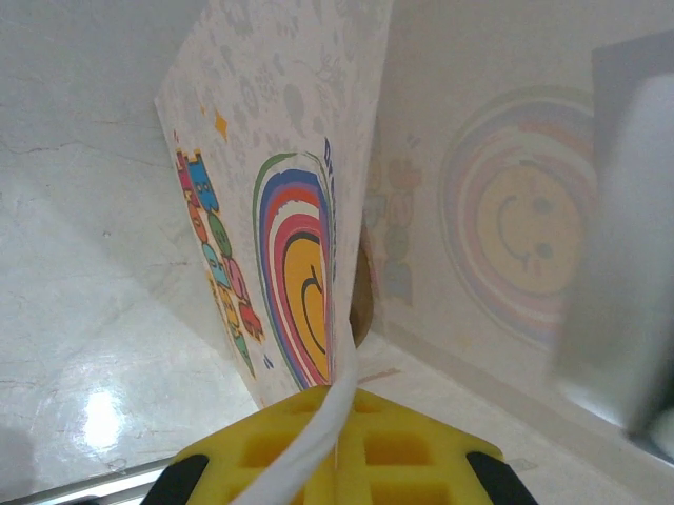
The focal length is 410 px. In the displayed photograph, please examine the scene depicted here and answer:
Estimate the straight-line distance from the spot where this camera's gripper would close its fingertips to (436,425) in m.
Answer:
0.03

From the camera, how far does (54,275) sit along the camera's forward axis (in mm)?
263

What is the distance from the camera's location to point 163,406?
30.7 cm

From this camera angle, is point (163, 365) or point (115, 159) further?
point (163, 365)

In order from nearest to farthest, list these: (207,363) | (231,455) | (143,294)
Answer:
(231,455)
(143,294)
(207,363)

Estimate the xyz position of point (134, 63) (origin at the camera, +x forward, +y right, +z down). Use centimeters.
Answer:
(26.4, -12.7, -12.3)

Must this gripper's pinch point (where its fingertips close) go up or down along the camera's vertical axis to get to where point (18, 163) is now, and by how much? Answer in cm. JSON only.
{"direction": "up", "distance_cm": 9.0}

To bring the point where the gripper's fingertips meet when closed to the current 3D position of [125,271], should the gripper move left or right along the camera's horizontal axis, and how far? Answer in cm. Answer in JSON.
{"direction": "left", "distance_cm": 14.1}

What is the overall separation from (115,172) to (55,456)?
0.652 ft

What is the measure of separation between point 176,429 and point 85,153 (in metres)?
0.21

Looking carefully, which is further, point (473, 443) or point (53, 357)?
point (53, 357)

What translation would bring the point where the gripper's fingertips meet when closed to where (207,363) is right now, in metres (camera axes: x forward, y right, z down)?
(0.224, -0.095, 0.049)

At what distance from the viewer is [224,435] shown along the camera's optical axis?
0.227ft

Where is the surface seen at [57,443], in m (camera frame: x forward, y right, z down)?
(0.280, -0.187, 0.130)

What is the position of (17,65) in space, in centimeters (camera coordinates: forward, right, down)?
(23.9, -18.3, -11.0)

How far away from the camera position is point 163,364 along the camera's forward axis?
0.992 ft

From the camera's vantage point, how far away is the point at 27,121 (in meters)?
0.24

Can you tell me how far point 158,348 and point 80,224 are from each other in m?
0.10

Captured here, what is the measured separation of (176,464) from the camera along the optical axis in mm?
62

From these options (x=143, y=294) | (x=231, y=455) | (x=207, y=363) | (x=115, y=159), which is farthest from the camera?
(x=207, y=363)

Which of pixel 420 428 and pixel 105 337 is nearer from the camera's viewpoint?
pixel 420 428

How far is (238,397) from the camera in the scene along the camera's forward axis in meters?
0.33

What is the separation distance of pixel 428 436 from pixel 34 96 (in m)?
0.29

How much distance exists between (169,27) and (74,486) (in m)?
0.32

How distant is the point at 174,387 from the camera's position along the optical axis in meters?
0.31

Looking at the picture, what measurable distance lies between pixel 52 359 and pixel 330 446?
27.9cm

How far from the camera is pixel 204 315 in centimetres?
31.0
